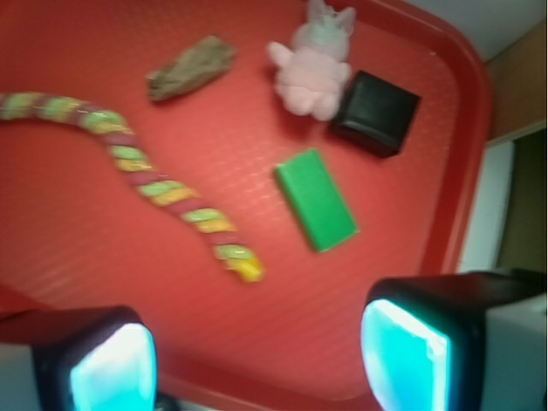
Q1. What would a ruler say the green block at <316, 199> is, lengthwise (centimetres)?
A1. roughly 6.0 centimetres

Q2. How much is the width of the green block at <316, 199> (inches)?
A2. roughly 1.2 inches

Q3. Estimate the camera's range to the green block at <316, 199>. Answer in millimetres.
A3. roughly 171 millimetres

